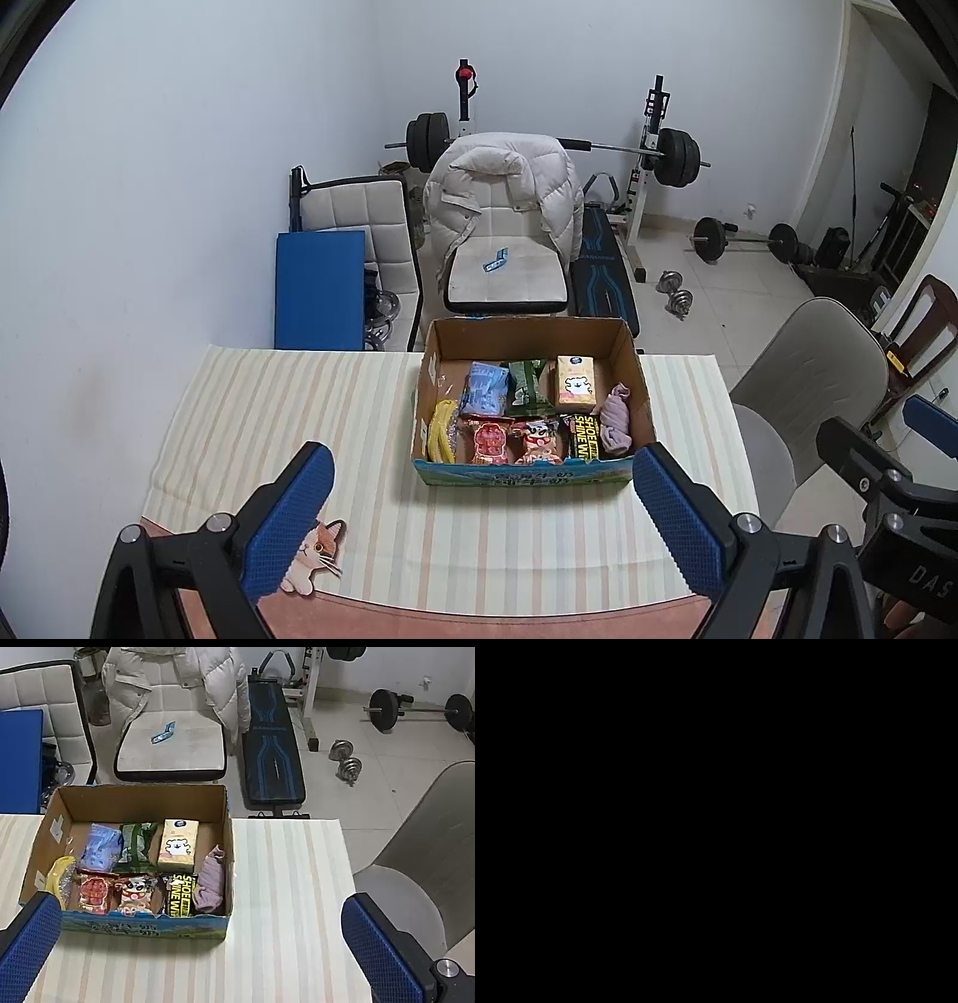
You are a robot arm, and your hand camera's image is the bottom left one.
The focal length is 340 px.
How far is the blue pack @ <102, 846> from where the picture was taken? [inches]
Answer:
Roughly 22.7 in from the viewpoint.
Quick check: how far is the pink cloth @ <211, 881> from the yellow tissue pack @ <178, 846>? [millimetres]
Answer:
I get 87 mm.
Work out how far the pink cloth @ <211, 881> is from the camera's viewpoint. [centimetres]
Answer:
Depth: 52.3 cm.
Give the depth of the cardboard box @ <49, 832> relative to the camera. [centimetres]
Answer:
The cardboard box @ <49, 832> sits about 56.3 cm away.
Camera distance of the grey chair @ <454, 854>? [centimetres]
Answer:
About 69.6 cm.
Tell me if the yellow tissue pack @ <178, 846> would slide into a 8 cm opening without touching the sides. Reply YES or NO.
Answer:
YES
